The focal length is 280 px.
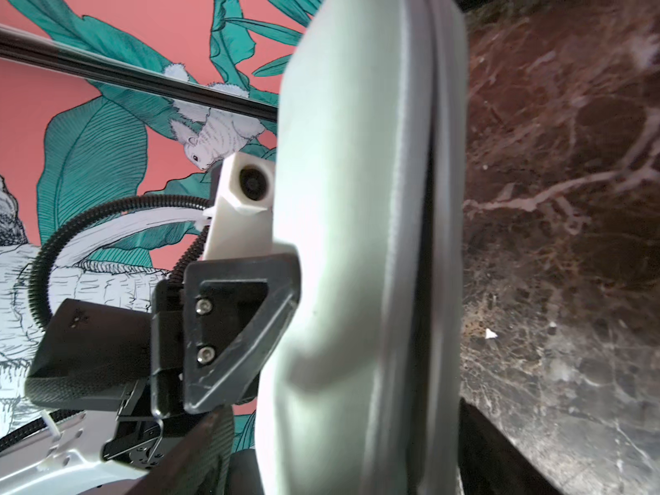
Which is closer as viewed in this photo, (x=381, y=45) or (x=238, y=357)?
(x=381, y=45)

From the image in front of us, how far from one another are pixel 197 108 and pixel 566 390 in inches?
34.68

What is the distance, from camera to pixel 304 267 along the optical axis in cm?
8.6

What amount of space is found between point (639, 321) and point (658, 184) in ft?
0.18

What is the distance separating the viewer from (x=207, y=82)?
728 mm

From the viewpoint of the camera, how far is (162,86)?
71.5cm

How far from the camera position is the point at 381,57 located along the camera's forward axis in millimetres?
65

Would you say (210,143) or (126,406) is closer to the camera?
(126,406)

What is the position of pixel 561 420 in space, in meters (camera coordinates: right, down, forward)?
(0.121, 0.084, 0.138)

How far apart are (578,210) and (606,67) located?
6.3 cm

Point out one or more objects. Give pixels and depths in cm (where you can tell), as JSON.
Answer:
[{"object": "table", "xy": [592, 214], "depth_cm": 13.0}, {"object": "sleeve", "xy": [355, 258]}]

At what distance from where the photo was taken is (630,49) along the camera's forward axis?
12.0cm

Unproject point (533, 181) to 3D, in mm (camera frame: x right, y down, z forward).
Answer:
(119, -36, 157)

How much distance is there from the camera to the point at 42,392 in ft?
0.47

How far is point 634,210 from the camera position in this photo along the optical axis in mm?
116

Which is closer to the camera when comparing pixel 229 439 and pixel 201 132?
pixel 229 439

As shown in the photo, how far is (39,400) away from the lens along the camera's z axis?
0.14m

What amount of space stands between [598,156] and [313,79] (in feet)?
0.47
